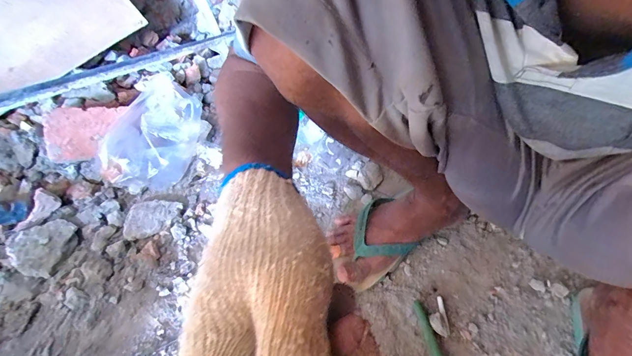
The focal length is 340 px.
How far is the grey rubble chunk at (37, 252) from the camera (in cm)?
56.7
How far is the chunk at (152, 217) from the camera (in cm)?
62.5
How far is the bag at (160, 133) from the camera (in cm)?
70.3
